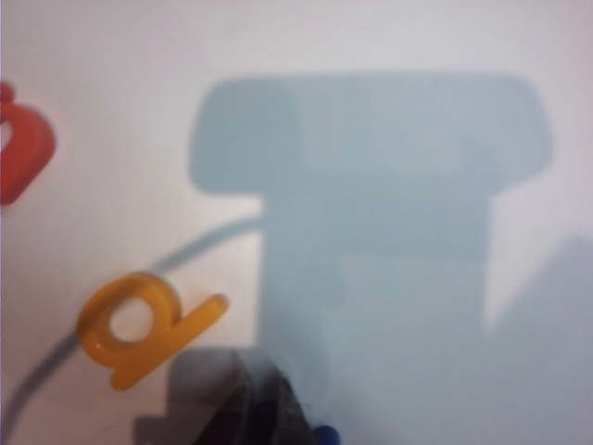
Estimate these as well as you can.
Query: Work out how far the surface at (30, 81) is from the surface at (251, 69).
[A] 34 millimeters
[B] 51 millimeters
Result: [B]
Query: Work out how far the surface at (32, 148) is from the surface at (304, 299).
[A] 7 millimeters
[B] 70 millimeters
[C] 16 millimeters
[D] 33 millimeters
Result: [B]
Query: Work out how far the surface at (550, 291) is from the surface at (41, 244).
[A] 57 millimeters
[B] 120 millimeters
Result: [B]
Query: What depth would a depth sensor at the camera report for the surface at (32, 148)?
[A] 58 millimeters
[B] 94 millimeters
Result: [B]
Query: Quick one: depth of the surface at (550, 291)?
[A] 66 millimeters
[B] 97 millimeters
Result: [B]
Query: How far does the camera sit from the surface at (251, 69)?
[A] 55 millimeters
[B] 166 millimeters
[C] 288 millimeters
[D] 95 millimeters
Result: [D]
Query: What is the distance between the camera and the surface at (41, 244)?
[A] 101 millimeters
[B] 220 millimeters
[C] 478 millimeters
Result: [A]
